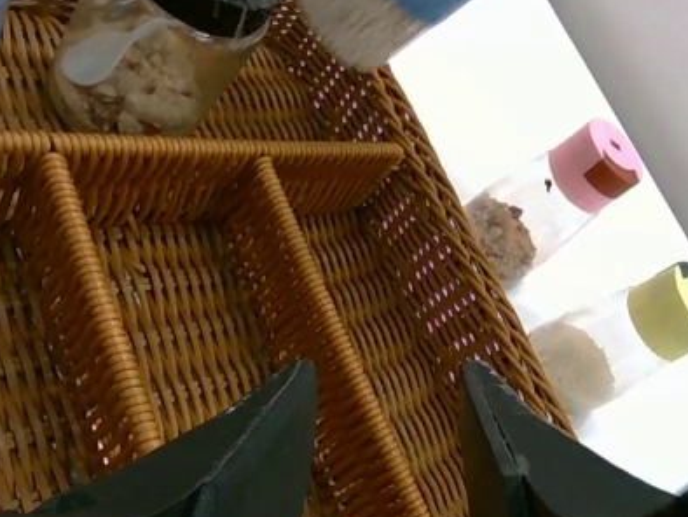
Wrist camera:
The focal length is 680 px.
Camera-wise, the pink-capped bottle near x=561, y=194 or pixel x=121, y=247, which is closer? pixel x=121, y=247
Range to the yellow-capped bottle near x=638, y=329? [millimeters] around 361 millimeters
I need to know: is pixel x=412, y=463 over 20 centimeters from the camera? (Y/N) Y
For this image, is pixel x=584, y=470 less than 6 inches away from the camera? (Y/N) Y
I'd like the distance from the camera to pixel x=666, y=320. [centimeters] around 34.9 centimeters
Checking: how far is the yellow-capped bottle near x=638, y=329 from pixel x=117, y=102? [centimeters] around 28.2 centimeters
